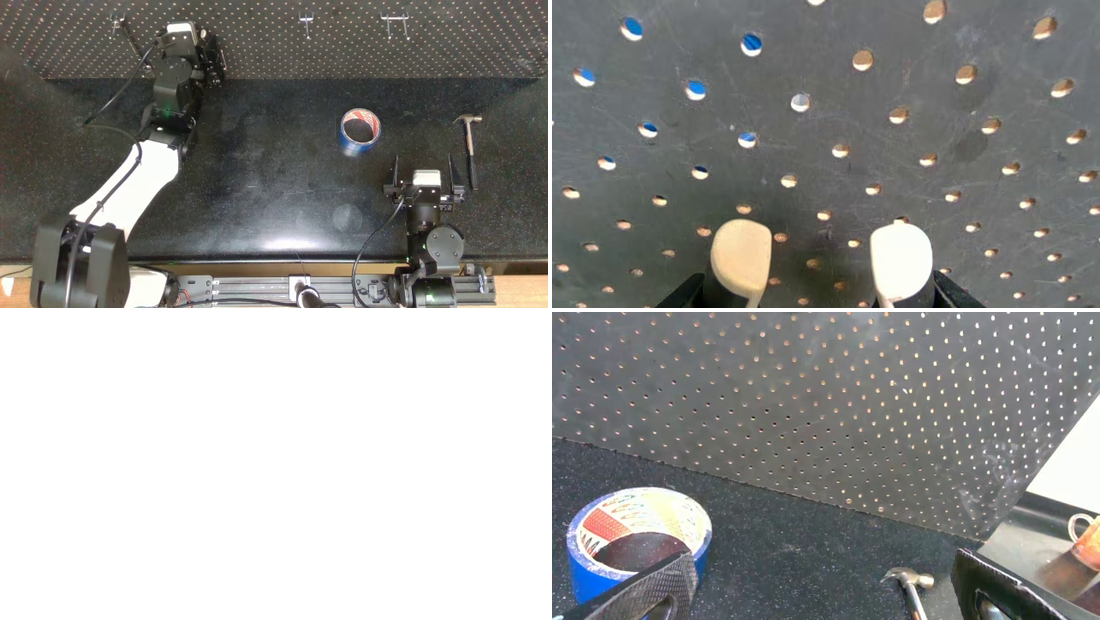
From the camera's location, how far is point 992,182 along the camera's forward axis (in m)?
0.109

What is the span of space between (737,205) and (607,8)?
6.3 cm

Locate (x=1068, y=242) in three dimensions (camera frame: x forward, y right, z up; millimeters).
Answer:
(130, 89, -33)

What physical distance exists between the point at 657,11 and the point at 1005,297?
0.166 meters

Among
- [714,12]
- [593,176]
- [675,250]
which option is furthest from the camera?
[675,250]

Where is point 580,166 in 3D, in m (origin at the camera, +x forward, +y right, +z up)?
(0.095, -0.070, -0.003)

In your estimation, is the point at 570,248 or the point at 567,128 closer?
the point at 567,128

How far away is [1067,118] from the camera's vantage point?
0.097 metres

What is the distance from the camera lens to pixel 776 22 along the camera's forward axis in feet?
0.249

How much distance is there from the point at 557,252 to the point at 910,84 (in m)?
0.130

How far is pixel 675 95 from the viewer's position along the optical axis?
3.31 inches

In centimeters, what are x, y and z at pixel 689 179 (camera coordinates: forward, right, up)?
(10.0, -4.0, -0.7)

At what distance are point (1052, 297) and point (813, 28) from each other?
0.155 metres

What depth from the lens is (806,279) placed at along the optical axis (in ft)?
0.440

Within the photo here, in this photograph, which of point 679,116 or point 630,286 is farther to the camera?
point 630,286

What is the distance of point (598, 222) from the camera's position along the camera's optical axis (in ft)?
0.357

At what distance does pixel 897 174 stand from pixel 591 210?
9.6cm

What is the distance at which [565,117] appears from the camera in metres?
0.085

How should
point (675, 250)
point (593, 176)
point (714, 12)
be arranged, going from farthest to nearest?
1. point (675, 250)
2. point (593, 176)
3. point (714, 12)

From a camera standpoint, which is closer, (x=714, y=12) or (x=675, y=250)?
(x=714, y=12)

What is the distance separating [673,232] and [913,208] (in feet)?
0.263

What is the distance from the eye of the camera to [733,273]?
0.073 m

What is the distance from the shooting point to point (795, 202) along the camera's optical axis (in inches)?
4.28
